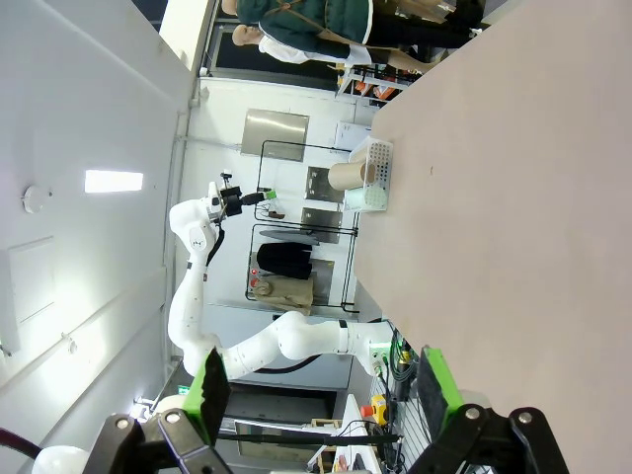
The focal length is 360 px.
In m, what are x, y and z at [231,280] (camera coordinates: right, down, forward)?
(-1.064, 0.366, 4.292)

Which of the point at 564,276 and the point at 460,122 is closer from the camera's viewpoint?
the point at 564,276

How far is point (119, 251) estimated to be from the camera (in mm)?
2770

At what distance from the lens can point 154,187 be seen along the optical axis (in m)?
3.338

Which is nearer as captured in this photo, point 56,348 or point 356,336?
point 356,336

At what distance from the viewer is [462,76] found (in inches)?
21.85

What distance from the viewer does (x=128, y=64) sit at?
2.198 m

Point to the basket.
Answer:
[381, 163]

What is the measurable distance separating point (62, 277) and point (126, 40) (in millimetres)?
1747

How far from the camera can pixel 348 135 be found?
3.988 meters

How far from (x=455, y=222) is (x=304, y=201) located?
11.950 feet

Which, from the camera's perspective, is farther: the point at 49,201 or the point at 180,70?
the point at 180,70

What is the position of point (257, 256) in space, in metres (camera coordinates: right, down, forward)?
(-0.717, 0.061, 4.150)

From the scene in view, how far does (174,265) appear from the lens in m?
4.219

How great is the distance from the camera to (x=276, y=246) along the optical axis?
4.193 meters

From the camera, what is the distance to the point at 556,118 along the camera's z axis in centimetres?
32.3

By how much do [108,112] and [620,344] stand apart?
2840 mm

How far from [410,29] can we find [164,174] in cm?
286.9
